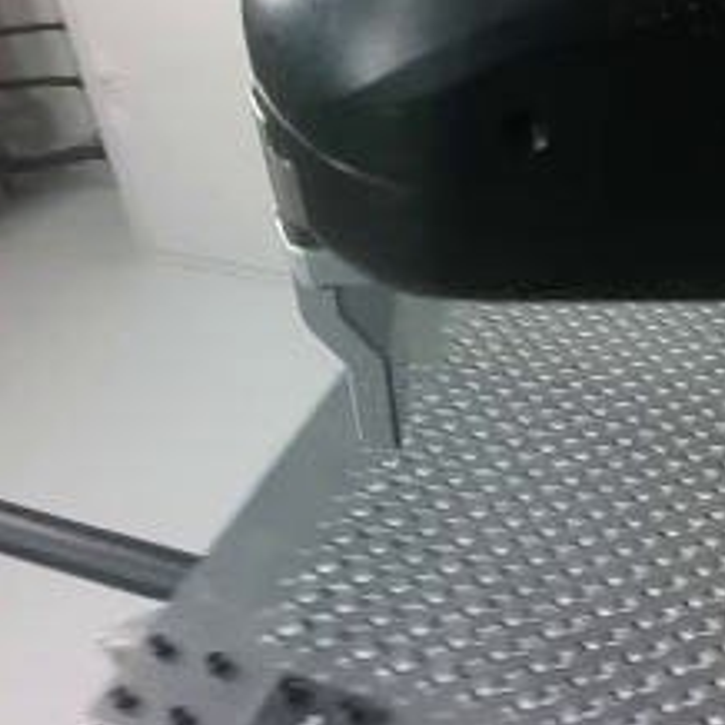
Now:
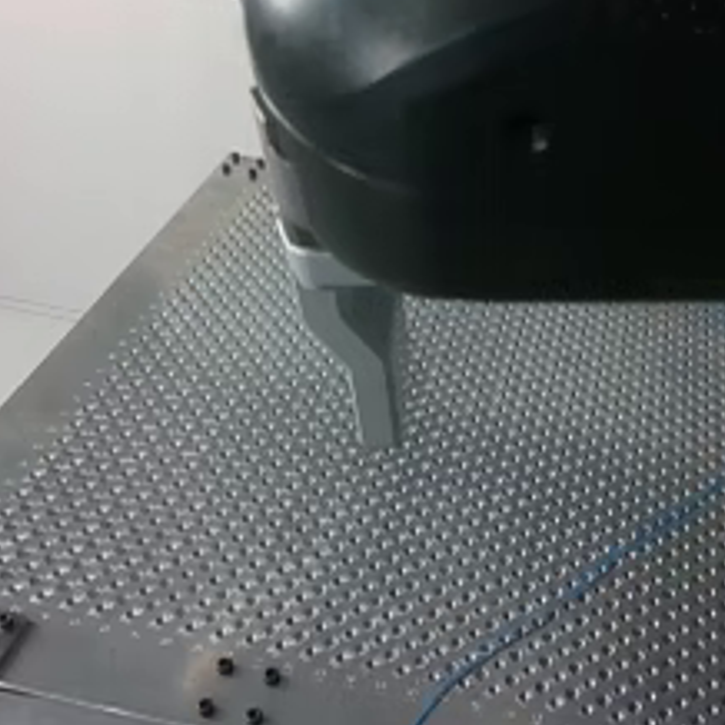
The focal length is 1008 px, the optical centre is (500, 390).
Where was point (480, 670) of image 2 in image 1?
out of view
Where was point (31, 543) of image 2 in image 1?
[374, 587]
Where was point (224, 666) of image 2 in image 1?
out of view
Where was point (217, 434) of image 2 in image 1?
[598, 433]
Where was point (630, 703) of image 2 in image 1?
out of view
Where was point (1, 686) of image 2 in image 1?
out of view
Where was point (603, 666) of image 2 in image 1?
out of view
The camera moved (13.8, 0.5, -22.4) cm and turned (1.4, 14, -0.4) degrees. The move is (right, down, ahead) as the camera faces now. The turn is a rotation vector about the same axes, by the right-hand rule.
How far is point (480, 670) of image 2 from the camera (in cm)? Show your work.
In image 1: out of view, so can't triangulate
Depth by eye ≈ 65.5 cm
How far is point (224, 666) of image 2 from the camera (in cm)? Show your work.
In image 1: out of view, so can't triangulate
Depth by eye ≈ 63.3 cm
